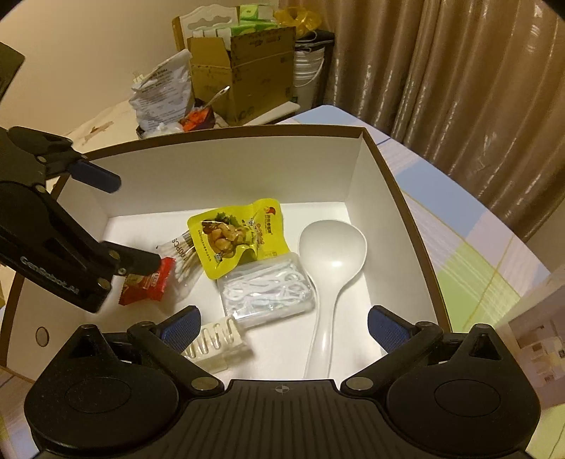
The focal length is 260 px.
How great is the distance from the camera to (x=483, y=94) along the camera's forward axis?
0.785 m

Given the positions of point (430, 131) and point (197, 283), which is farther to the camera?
point (430, 131)

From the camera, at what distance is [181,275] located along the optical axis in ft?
0.881

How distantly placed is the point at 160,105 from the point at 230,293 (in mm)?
929

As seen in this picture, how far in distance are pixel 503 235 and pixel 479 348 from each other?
395 mm

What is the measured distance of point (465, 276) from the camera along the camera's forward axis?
282 mm

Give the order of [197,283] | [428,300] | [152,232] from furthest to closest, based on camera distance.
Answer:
[152,232] → [197,283] → [428,300]

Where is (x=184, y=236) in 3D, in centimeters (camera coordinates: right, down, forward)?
(-10.5, -0.6, 27.7)

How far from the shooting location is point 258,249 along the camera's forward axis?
0.914ft

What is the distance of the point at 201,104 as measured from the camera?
0.958 metres

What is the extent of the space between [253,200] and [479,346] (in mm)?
288

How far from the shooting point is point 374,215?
0.808ft

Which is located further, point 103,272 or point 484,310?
point 484,310

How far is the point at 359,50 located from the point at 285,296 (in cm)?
142.0

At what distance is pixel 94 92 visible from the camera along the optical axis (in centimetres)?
101.5

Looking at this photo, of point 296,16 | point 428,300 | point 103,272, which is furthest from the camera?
point 296,16

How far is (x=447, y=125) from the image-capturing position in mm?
987

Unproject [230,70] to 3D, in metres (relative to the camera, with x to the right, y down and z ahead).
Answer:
(-0.185, -0.629, 0.815)

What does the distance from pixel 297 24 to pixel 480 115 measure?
975 millimetres

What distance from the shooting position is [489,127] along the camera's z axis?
851mm

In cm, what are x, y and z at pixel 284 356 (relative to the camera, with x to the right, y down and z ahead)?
(0.4, 10.8, 23.4)

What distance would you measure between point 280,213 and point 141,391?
0.275m

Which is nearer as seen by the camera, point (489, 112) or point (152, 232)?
point (152, 232)
